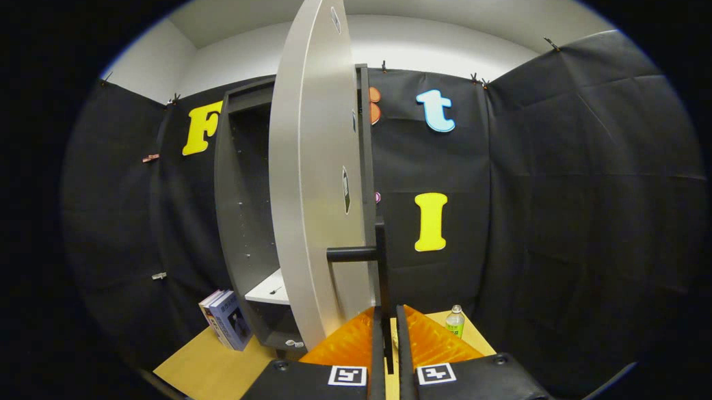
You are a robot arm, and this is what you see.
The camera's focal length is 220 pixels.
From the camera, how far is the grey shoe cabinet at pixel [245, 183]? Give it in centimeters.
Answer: 58.0cm
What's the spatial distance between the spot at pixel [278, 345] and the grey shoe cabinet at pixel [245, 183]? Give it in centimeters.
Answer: 53.5cm
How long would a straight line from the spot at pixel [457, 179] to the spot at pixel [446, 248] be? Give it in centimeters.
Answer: 39.1cm
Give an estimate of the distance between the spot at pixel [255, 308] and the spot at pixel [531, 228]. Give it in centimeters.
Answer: 108.9cm
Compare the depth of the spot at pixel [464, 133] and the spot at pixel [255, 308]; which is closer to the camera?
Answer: the spot at pixel [255, 308]
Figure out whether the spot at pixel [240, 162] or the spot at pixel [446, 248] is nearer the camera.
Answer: the spot at pixel [240, 162]
